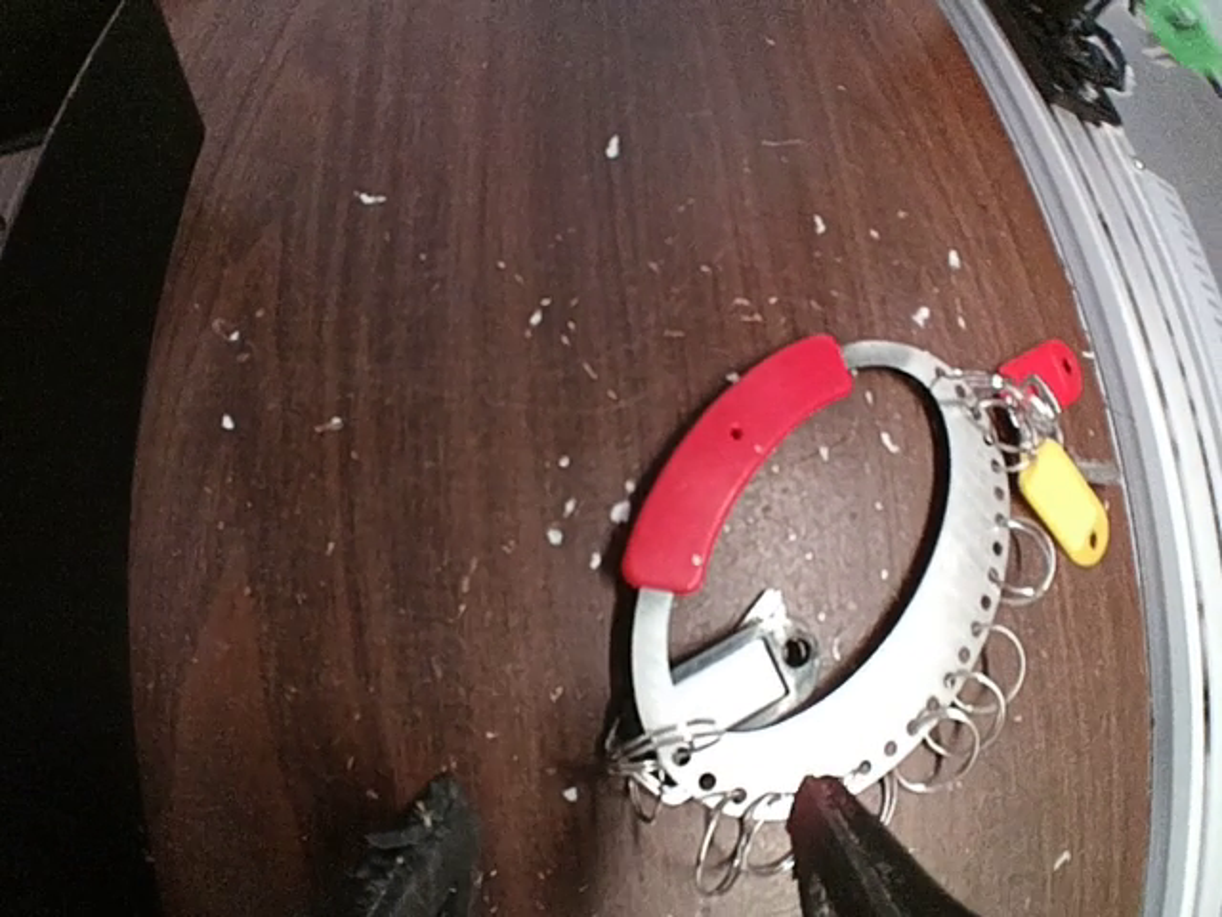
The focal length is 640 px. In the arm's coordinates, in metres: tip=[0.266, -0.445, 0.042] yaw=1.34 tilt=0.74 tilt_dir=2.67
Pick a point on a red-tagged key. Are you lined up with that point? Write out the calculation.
Red-tagged key: at (1051, 362)
Where the gripper would land, going straight down: (603, 772)
Gap right in the image ≈ 0.152 m
Gap up in the image ≈ 0.114 m
Image right, in the arm's axes = (cos(yaw), sin(yaw)) = (cos(1.34), sin(1.34)) = (0.229, 0.973)
Image up, in the arm's axes = (-sin(yaw), cos(yaw)) = (-0.973, 0.229)
Move = gap right · image right + gap up · image up = 0.152 · (0.229, 0.973) + 0.114 · (-0.973, 0.229) = (-0.076, 0.174) m
New position = tip + move = (0.266, -0.445) + (-0.076, 0.174) = (0.190, -0.271) m
Distance to move = √((-0.076)² + 0.174²) = 0.190 m
Lined up (within 0.02 m)? 0.190 ≥ 0.02, so no
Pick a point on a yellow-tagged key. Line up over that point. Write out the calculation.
Yellow-tagged key: at (1054, 486)
Where the gripper would land, going straight down: (603, 772)
Gap right in the image ≈ 0.138 m
Gap up in the image ≈ 0.069 m
Image right, in the arm's axes = (cos(yaw), sin(yaw)) = (cos(1.34), sin(1.34)) = (0.229, 0.973)
Image up, in the arm's axes = (-sin(yaw), cos(yaw)) = (-0.973, 0.229)
Move = gap right · image right + gap up · image up = 0.138 · (0.229, 0.973) + 0.069 · (-0.973, 0.229) = (-0.036, 0.150) m
New position = tip + move = (0.266, -0.445) + (-0.036, 0.150) = (0.230, -0.295) m
Distance to move = √((-0.036)² + 0.150²) = 0.154 m
Lined up before the move (within 0.02 m)? 0.154 ≥ 0.02, so no
